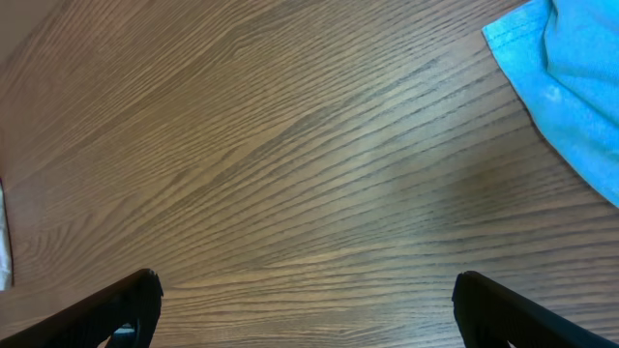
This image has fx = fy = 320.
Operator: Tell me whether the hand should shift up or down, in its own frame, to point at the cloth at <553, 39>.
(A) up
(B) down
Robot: A
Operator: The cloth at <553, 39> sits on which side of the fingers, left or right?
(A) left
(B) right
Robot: B
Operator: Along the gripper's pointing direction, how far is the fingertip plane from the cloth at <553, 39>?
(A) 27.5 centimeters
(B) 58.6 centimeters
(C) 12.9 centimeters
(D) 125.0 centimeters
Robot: C
